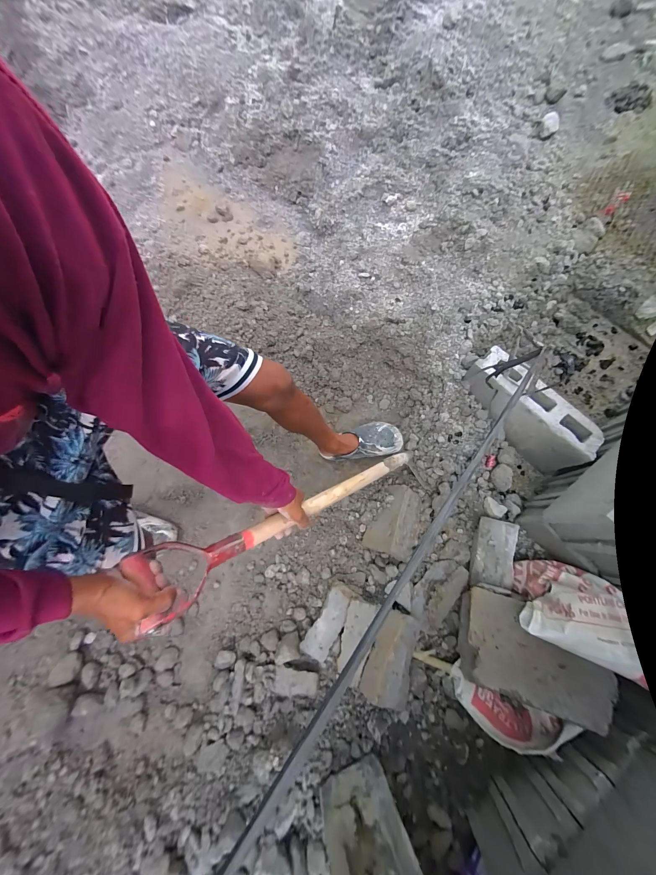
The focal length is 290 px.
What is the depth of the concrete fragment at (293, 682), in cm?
76.4
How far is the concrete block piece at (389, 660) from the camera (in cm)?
73.8
